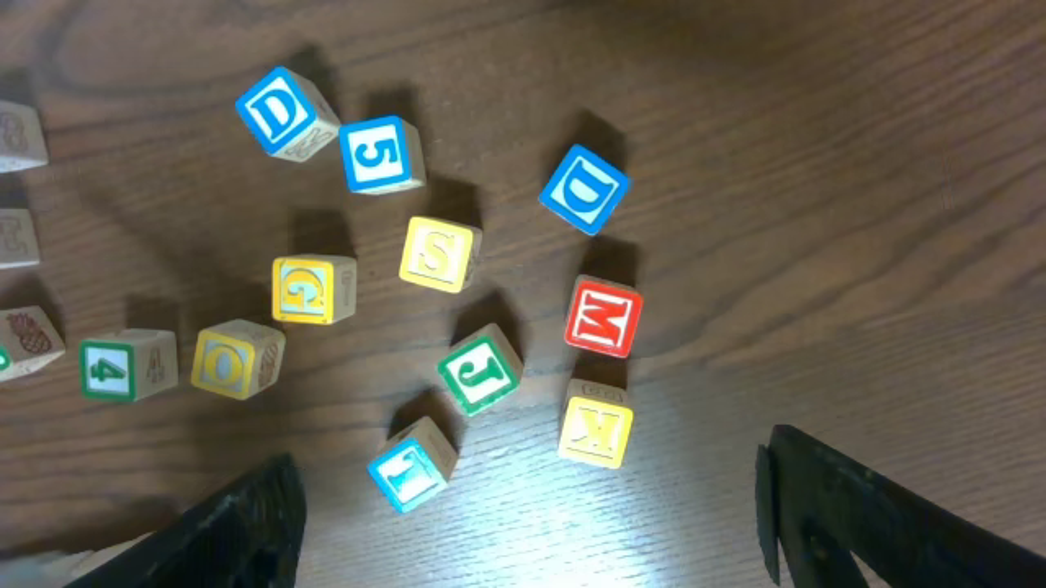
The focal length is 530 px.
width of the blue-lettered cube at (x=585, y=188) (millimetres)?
30 millimetres, roughly.
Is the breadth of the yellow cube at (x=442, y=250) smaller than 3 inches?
yes
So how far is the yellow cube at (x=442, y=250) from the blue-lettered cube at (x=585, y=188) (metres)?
approx 0.071 metres
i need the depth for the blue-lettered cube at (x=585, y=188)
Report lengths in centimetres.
The camera is 23.5 centimetres from the blue-lettered cube at (x=585, y=188).
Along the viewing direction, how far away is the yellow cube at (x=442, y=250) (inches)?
About 9.6 inches from the camera.
